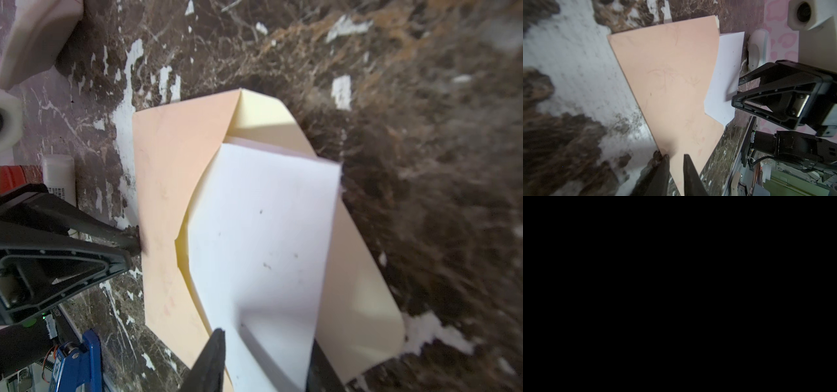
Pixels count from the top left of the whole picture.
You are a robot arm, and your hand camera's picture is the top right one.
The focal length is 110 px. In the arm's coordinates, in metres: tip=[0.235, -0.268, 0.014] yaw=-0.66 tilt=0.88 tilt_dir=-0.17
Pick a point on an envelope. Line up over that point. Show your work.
Envelope: at (668, 88)
Where the gripper would land: (669, 157)
Gap right in the picture ≈ -0.002 m
Gap up in the picture ≈ 0.058 m
Picture right, in the arm's axes = (cos(yaw), sin(yaw)) = (cos(-0.66), sin(-0.66)) = (0.790, -0.613)
Picture up, in the arm's axes = (-sin(yaw), cos(yaw)) = (0.613, 0.790)
Move = gap right × picture right + gap up × picture up = -0.002 × (0.790, -0.613) + 0.058 × (0.613, 0.790) = (0.034, 0.047) m
New position = tip + move = (0.235, -0.268) + (0.034, 0.047) = (0.269, -0.221) m
Length of the move = √(0.034² + 0.047²) = 0.058 m
Already lined up (within 0.02 m)? 0.058 ≥ 0.02, so no
